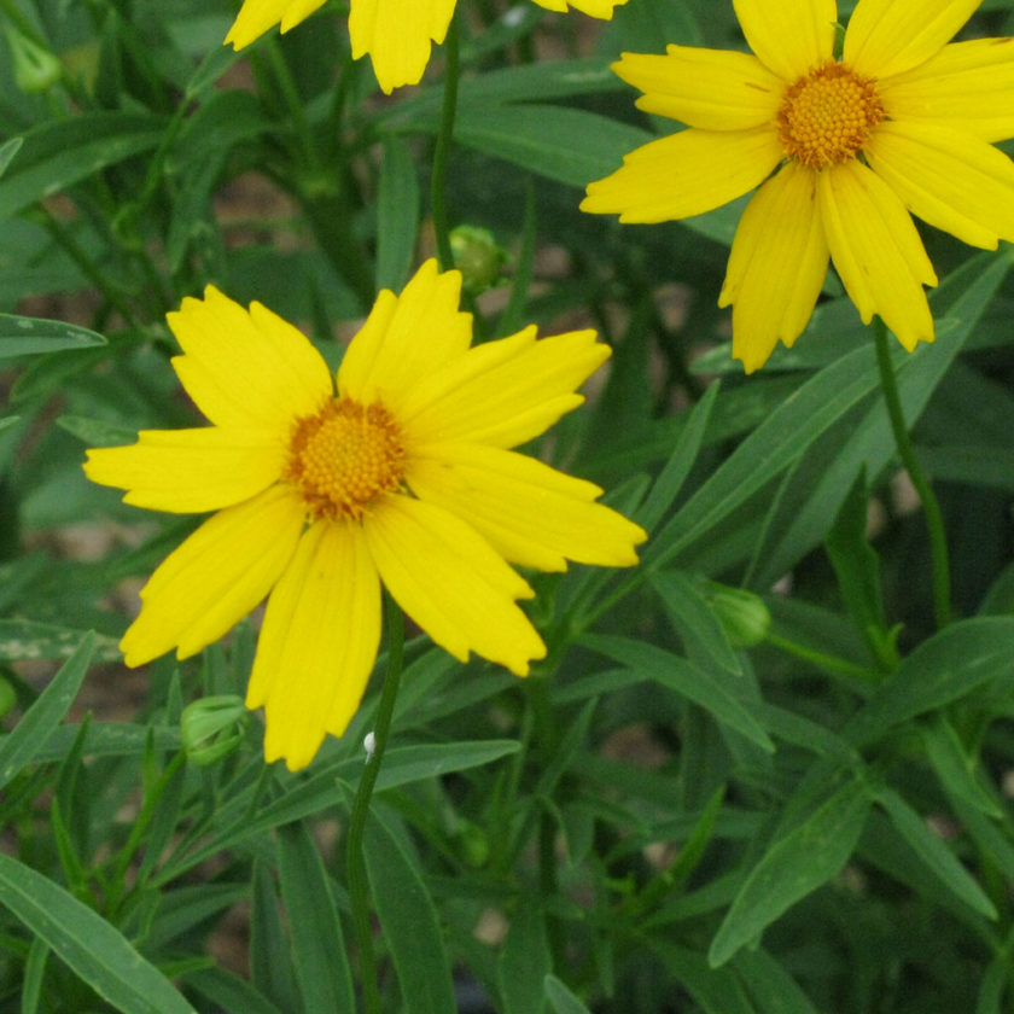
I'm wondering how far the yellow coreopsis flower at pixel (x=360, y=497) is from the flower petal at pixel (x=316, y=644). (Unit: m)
My estimate is 0.016 m.
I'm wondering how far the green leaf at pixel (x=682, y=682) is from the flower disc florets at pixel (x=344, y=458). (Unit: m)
My estimate is 0.051 m.
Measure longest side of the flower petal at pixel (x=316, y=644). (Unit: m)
0.024 m or so.
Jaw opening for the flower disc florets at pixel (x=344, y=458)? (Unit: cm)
The flower disc florets at pixel (x=344, y=458): about 1.2 cm.
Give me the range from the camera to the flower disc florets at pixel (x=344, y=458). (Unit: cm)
Roughly 22.7 cm.
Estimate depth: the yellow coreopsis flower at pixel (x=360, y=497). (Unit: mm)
The yellow coreopsis flower at pixel (x=360, y=497) sits about 227 mm away.
